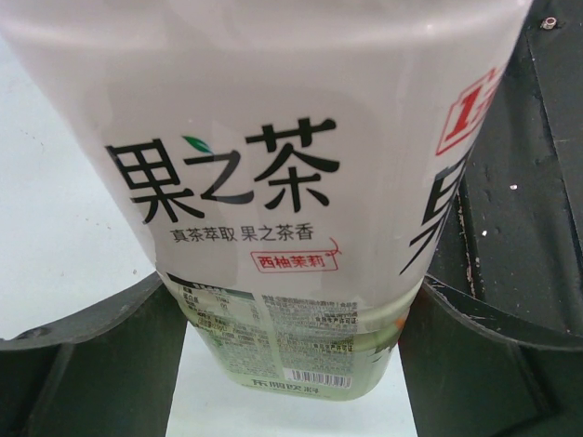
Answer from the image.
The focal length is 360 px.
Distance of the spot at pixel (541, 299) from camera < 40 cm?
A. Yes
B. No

A. Yes

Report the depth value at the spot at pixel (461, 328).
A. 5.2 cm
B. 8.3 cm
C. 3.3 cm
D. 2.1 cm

B. 8.3 cm

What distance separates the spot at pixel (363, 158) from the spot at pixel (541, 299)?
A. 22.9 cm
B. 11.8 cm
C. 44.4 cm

A. 22.9 cm

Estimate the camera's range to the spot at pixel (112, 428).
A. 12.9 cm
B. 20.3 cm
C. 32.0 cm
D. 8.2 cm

D. 8.2 cm

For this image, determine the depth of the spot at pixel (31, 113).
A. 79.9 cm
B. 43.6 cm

B. 43.6 cm

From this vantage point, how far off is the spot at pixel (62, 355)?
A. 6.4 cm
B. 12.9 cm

A. 6.4 cm

